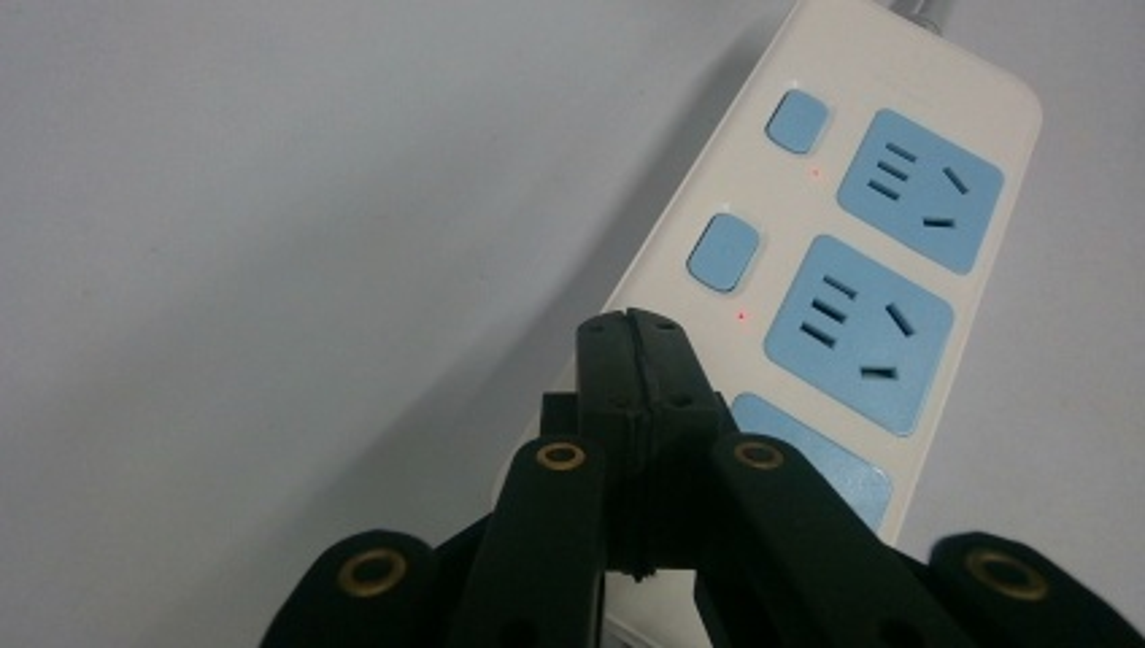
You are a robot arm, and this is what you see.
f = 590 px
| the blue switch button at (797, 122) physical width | 0.4 inches |
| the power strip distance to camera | 5.1 inches |
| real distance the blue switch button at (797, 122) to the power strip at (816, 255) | 1.4 inches |
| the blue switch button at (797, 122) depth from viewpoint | 5.5 inches |
